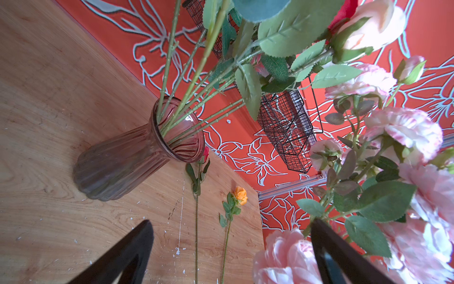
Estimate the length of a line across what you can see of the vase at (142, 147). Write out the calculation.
Physical size ≈ 22.3 cm
Edges: (74, 180), (198, 121)
Apparent size = √((198 - 74)² + (180 - 121)²) = 137 px
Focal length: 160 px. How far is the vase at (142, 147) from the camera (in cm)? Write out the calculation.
Distance from the camera = focal length · physical size / apparent size = 160 · 22.3 / 137 = 26.0 cm
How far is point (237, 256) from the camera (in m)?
0.578
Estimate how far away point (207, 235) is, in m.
0.485
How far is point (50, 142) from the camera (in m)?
0.265
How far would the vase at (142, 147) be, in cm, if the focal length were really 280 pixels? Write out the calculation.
Distance from the camera = focal length · physical size / apparent size = 280 · 22.3 / 137 = 45.6 cm
